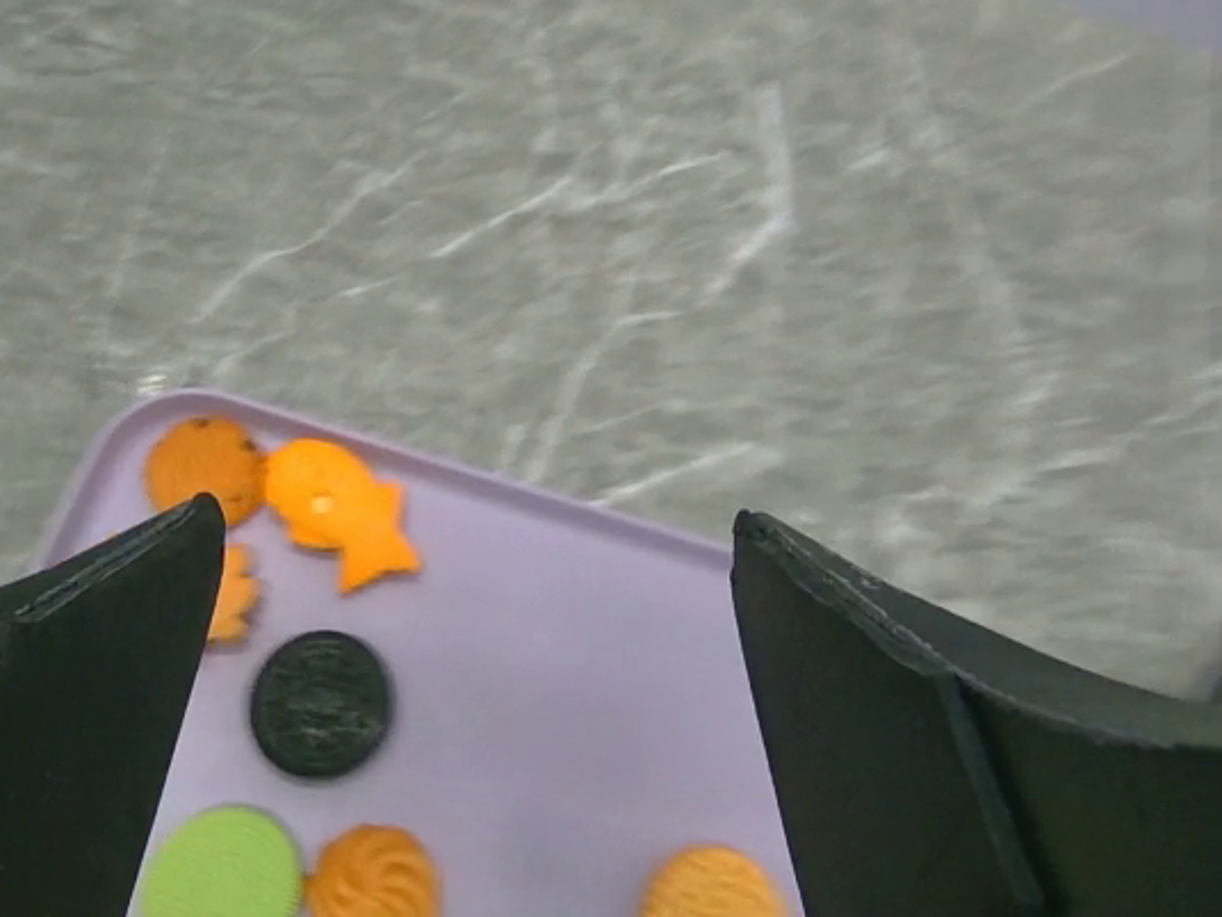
How wide is the black cookie located at column 322, row 690, for grasping purposes in cm? Answer: 4.3 cm
Compute the norm of the vector from the green cookie located at column 222, row 883 to the black cookie located at column 322, row 690. (Unit: cm) Answer: 6.0 cm
